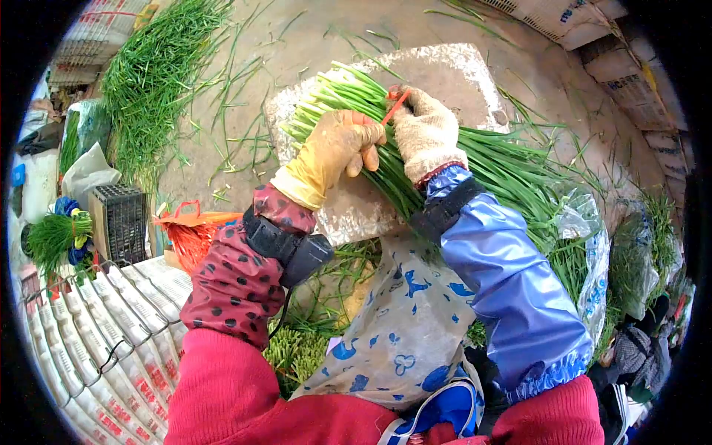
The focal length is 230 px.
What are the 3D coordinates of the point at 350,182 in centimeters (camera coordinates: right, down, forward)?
(-0.7, -7.6, 37.9)

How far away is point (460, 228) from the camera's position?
8.74 inches

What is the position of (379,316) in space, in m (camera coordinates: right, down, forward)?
(0.034, 0.120, 0.292)

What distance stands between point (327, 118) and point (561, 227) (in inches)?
22.70

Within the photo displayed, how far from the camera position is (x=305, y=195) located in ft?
0.721

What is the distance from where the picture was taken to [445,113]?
0.231 m

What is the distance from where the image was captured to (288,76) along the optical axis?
0.614 meters

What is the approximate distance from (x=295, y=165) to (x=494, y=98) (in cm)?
37.0

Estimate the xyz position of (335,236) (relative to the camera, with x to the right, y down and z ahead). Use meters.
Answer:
(-0.034, 0.015, 0.403)

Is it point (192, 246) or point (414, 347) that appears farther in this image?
point (192, 246)

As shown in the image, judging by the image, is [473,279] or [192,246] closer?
[473,279]

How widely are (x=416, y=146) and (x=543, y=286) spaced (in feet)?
0.659

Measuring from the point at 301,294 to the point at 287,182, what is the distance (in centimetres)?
65.9

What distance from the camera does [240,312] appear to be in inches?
7.99

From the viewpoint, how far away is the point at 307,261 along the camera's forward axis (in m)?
0.235

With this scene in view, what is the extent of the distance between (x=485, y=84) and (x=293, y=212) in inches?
15.63

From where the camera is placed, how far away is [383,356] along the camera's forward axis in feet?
0.737

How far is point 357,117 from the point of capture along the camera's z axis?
0.242 metres

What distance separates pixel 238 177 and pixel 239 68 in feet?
1.465

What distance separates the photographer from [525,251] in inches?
6.93
